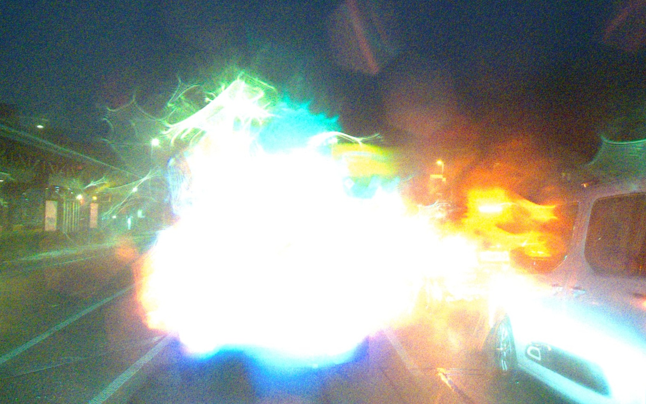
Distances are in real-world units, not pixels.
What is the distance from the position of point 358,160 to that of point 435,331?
41415 mm

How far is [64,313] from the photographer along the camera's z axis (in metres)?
10.0

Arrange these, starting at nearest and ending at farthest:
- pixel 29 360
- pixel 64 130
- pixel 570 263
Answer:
pixel 570 263, pixel 29 360, pixel 64 130

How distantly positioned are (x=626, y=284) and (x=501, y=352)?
2.52 m

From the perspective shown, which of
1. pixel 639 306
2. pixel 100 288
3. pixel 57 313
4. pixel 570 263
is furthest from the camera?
pixel 100 288

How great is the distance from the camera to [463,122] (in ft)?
159

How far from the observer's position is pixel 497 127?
3827 cm

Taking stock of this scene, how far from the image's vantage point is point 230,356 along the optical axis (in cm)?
555

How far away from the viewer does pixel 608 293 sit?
425cm

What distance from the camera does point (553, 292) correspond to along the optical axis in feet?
16.9

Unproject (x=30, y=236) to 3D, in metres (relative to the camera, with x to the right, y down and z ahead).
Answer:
(-10.56, 1.18, 23.51)

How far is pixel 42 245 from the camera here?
24.8 m

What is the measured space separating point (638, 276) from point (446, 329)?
18.1 feet

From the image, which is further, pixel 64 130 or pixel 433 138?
pixel 433 138

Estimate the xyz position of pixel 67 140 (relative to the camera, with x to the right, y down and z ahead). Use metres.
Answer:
(-16.62, -3.80, 42.37)

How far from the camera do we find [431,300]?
10577 millimetres

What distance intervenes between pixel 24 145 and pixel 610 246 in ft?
89.9

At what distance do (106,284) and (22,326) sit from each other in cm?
618

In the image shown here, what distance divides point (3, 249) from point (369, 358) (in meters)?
18.4

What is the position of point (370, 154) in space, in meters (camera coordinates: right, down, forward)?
(3.66, -3.50, 50.12)

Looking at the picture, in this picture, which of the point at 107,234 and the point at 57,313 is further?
the point at 107,234

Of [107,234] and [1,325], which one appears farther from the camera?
[107,234]

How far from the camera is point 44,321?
30.4 ft
